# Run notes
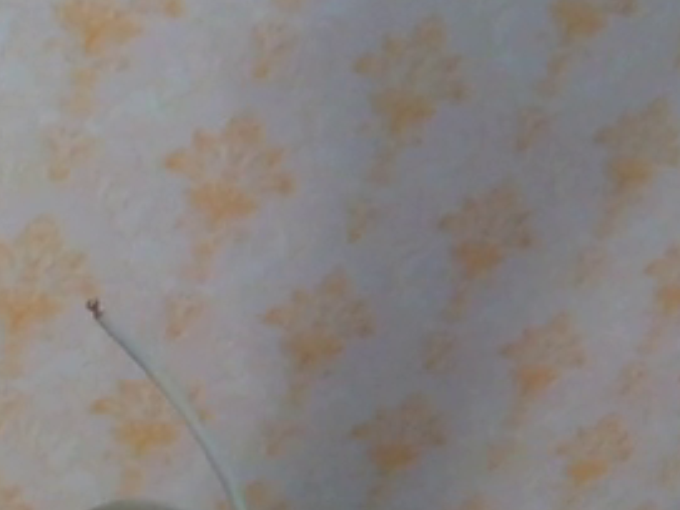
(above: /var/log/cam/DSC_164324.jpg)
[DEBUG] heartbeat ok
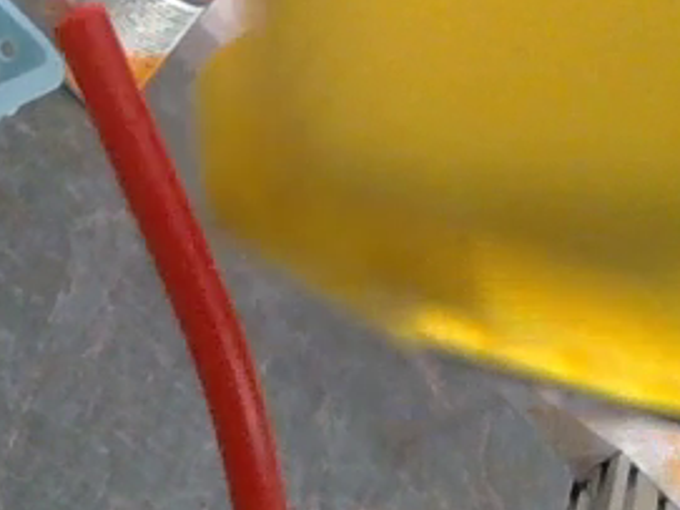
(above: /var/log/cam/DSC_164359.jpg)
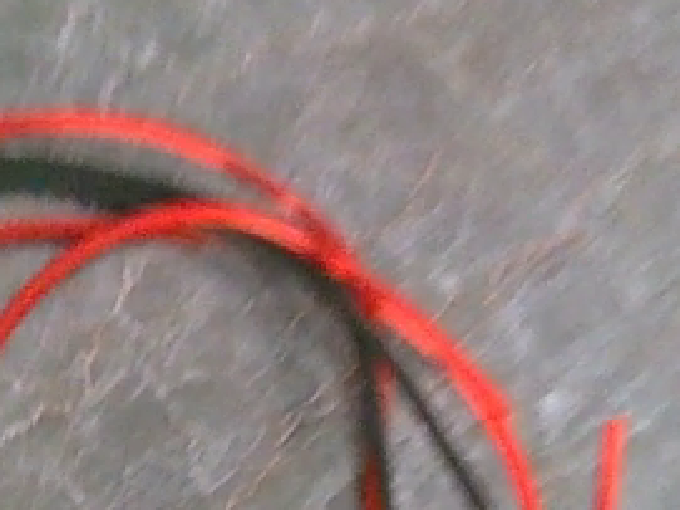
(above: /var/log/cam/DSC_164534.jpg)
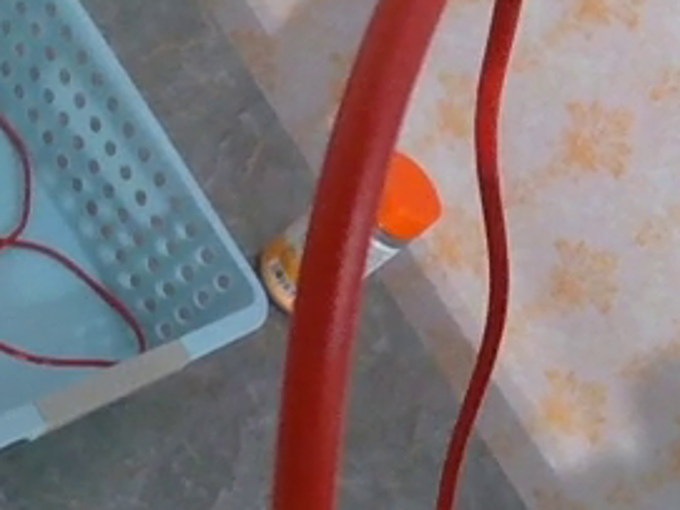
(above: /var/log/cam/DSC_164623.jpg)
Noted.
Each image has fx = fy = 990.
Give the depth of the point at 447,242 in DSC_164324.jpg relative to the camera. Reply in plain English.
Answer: Looks like 19.4 inches.
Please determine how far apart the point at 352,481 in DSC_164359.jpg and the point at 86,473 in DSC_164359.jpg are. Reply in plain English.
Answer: I get 6.0 inches.
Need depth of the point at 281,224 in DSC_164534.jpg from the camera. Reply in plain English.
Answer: Roughly 6.7 inches.
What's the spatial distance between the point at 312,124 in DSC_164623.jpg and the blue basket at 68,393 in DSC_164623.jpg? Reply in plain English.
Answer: I'd say 17.7 inches.
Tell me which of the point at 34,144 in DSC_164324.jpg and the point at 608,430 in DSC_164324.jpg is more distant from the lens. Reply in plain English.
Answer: The point at 608,430 in DSC_164324.jpg is farther.
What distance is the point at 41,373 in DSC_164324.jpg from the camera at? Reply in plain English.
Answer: Somewhere near 16.9 inches.
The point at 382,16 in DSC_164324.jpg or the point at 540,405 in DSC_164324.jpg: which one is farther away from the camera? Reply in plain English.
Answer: It's the point at 540,405 in DSC_164324.jpg.
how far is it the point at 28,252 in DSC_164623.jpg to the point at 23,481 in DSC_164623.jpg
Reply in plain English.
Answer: That's roughly 4.7 inches.
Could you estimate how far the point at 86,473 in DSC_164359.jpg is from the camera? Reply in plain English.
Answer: The depth is 15.2 inches.
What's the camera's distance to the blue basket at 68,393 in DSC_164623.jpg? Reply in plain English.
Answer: Maybe 14.0 inches.
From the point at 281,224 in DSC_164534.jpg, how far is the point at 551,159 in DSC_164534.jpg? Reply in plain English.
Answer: About 2.9 inches, straight-line.
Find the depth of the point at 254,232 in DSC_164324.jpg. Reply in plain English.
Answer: Looks like 17.6 inches.
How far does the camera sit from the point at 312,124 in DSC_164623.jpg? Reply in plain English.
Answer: It's roughly 30.3 inches from the lens.
